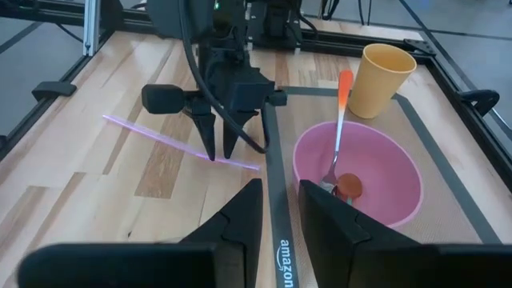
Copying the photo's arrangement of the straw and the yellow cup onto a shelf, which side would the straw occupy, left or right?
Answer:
Left.
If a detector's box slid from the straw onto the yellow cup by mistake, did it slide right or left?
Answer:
Right.
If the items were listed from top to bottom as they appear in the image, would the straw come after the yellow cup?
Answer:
Yes.
